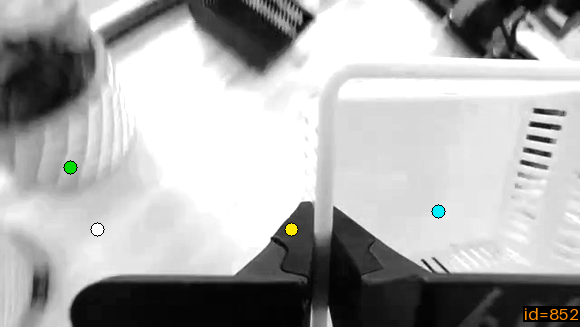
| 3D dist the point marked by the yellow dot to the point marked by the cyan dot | 129 millimeters |
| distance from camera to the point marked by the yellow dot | 81 millimeters |
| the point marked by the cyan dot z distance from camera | 175 millimeters |
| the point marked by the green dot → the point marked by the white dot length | 67 millimeters |
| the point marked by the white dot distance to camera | 295 millimeters |
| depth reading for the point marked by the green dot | 277 millimeters |
